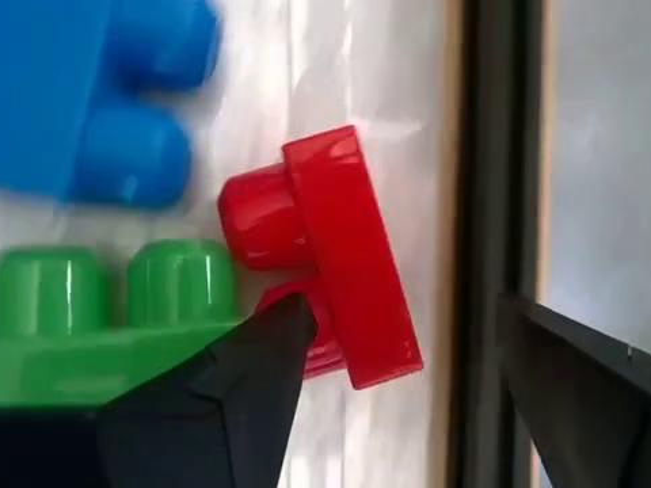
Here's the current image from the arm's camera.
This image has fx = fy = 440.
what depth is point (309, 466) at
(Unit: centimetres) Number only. 12.2
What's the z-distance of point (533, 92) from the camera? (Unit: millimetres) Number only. 121
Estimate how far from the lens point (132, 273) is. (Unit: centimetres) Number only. 10.3
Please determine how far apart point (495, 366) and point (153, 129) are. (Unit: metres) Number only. 0.108
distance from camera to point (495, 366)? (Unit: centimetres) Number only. 12.2
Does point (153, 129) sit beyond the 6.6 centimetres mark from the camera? Yes.
